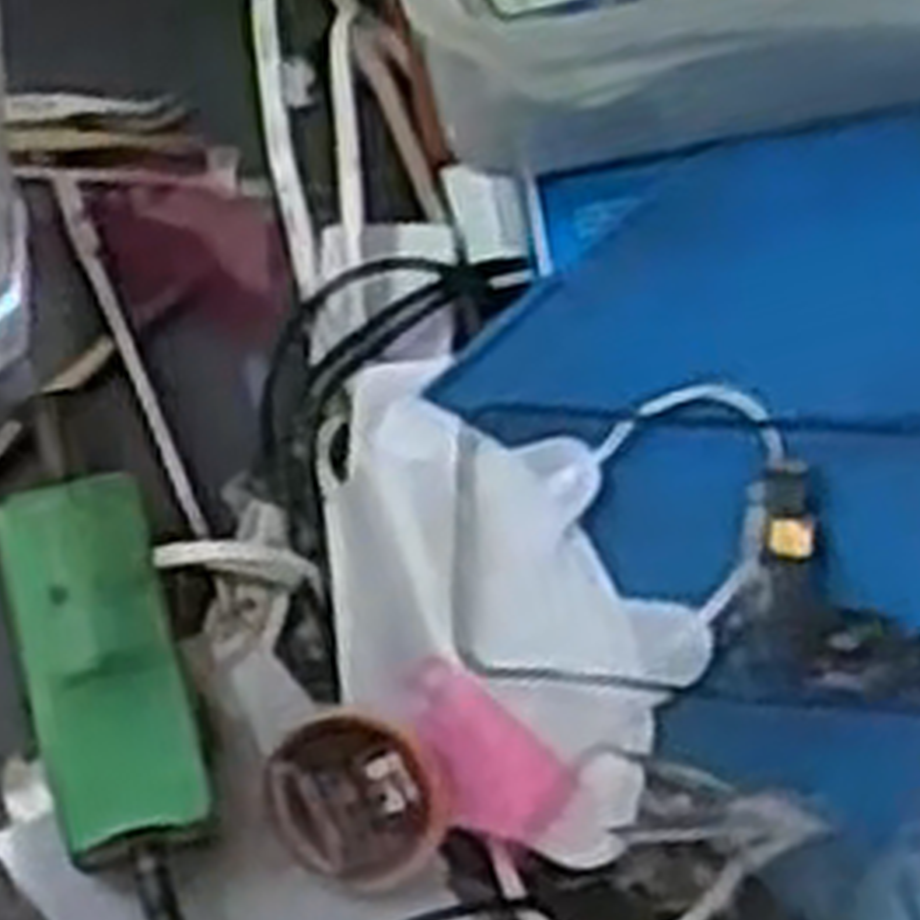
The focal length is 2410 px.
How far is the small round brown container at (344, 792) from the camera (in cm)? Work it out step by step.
Opposite edges: (352, 712), (354, 894)
True size: about 4.7 cm
Size in the image = sqrt((354 - 352)^2 + (894 - 712)^2) = 182 px
Distance = focal length * true size / size in the image = 2410 * 4.7 / 182 = 62.2 cm
